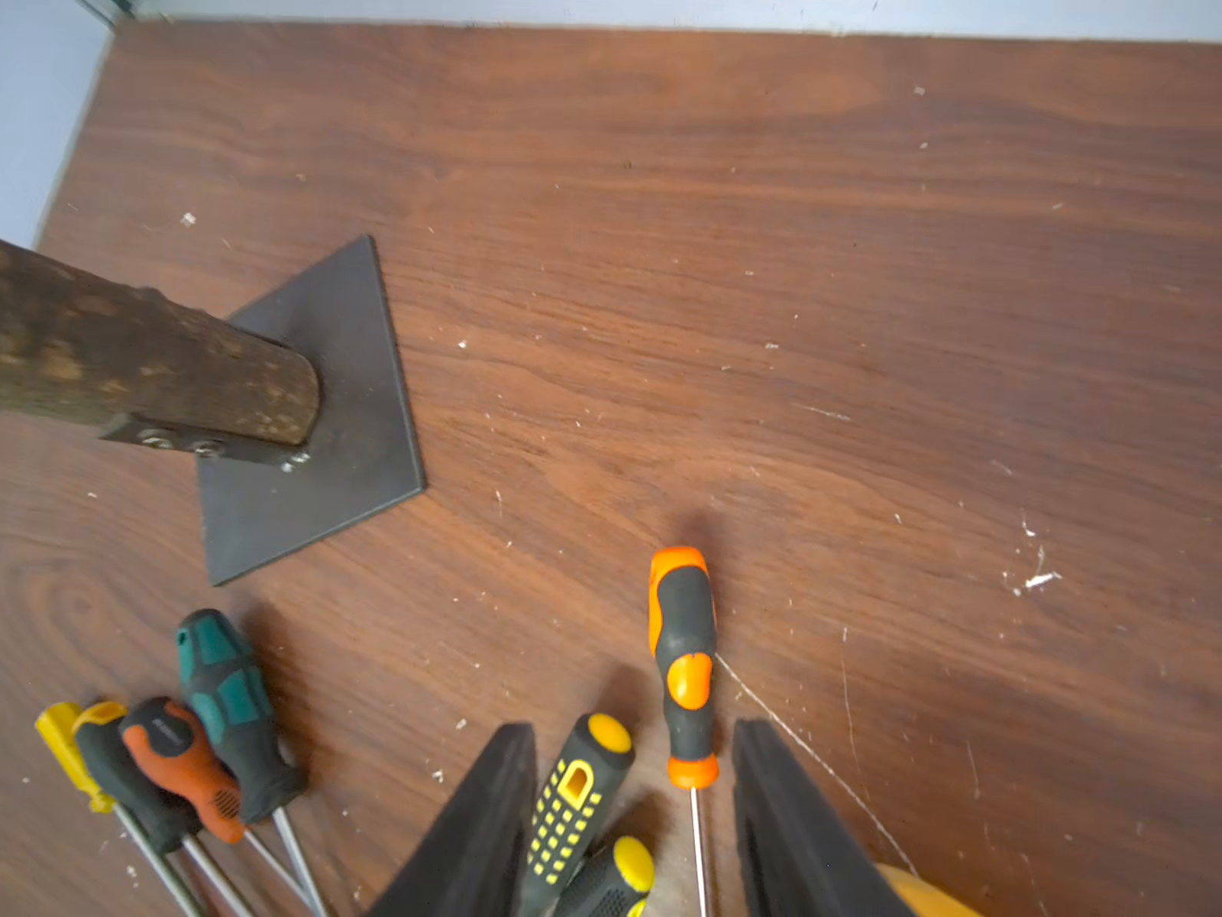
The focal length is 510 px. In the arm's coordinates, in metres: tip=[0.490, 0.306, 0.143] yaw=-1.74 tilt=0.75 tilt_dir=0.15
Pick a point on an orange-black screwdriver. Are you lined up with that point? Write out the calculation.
Orange-black screwdriver: pixel (684, 659)
Going straight down, the gripper lands at: (701, 678)
Offset right in the image ≈ -0.006 m
Offset up in the image ≈ 0.006 m
Image right, in the arm's axes = (cos(yaw), sin(yaw)) = (cos(-1.74), sin(-1.74)) = (-0.168, -0.986)
Image up, in the arm's axes = (-sin(yaw), cos(yaw)) = (0.986, -0.168)
Move = offset right × image right + offset up × image up = -0.006 × (-0.168, -0.986) + 0.006 × (0.986, -0.168) = (0.007, 0.005) m
Goal = tip + move = (0.490, 0.306) + (0.007, 0.005) = (0.497, 0.311) m
Length of the move = √(0.007² + 0.005²) = 0.009 m
Lined up (within 0.02 m)? 0.009 < 0.02, so yes
